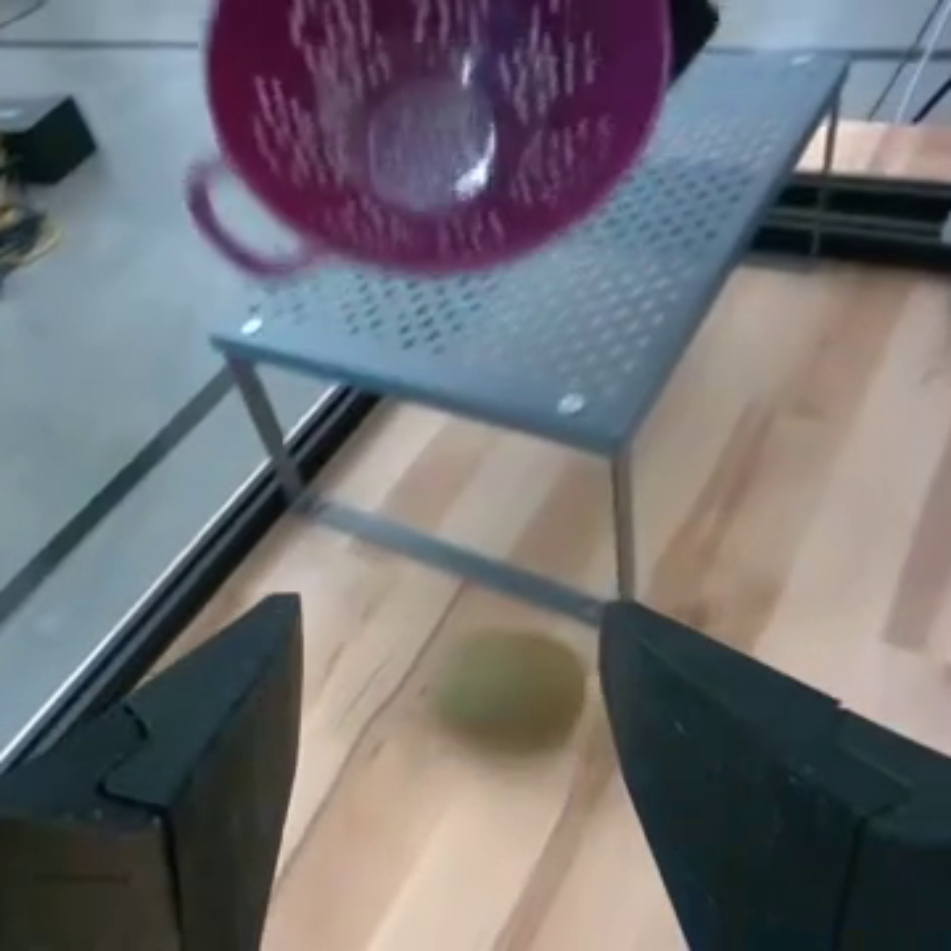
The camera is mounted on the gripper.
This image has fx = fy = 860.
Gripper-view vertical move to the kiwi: Down.
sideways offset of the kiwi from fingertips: Right 4.7 centimeters.
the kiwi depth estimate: 36.4 centimeters.
